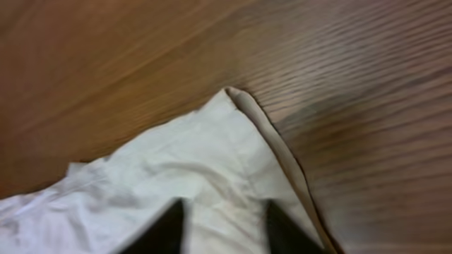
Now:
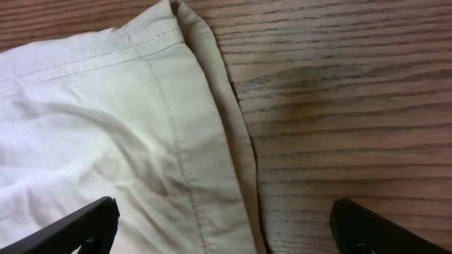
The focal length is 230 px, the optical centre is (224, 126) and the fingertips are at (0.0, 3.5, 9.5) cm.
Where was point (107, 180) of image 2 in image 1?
[206, 207]
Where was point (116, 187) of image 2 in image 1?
[212, 210]
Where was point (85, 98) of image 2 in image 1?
[182, 156]
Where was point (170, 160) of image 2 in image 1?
[244, 183]
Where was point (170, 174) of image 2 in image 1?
[246, 193]
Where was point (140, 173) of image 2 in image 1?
[227, 197]
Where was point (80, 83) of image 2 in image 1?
[178, 148]
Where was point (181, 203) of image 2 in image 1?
[257, 211]
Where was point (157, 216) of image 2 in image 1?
[243, 224]
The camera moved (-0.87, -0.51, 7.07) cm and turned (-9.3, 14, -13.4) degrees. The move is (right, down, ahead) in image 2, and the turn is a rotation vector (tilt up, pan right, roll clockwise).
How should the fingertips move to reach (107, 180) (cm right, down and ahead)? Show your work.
Match in image 1: (206, 207)
Lens distortion: small
Without the rotation = (206, 207) rotated by (9.3, -14, 13.4) degrees = (135, 158)
Parallax in x = 135 − 107 = 28 px
Pixels from centre = 135 − 224 = -89 px
Depth = (focal length × move right − pixels from centre × move ahead) ÷ parallax = (230 × (-0.87) − (-89) × 7.07) ÷ 28 = (-200.1 − (-629.23)) ÷ 28 = 429.13 ÷ 28 = 15.3 cm
Right of the camera = (x − centre x) × depth ÷ focal length = (107 − 224) × 15.3 ÷ 230 = -7.8 cm
Down from the camera = (y − centre y) × depth ÷ focal length = (180 − 126) × 15.3 ÷ 230 = 3.6 cm
From the fingertips = (right, down, depth) − fingertips = (-7.8, 3.6, 15.3) − (0.0, 3.5, 9.5) = (-7.8, 0.1, 5.8) cm
Would the fingertips close on that exact spot? no
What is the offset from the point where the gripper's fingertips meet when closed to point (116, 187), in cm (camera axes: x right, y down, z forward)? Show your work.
Match in image 1: (212, 210)
Lens distortion: small
Without the rotation = (212, 210) rotated by (9.3, -14, 13.4) degrees = (141, 161)
Parallax in y = 161 − 187 = -26 px
Pixels from centre = 161 − 126 = 35 px
Depth = (focal length × move down − pixels from centre × move ahead) ÷ parallax = (230 × (-0.51) − 35 × 7.07) ÷ (-26) = (-117.3 − 247.45) ÷ (-26) = -364.75 ÷ (-26) = 14.0 cm
Right of the camera = (x − centre x) × depth ÷ focal length = (116 − 224) × 14.0 ÷ 230 = -6.6 cm
Down from the camera = (y − centre y) × depth ÷ focal length = (187 − 126) × 14.0 ÷ 230 = 3.7 cm
From the fingertips = (right, down, depth) − fingertips = (-6.6, 3.7, 14.0) − (0.0, 3.5, 9.5) = (-6.6, 0.2, 4.5) cm
Would the fingertips close on that exact spot? no
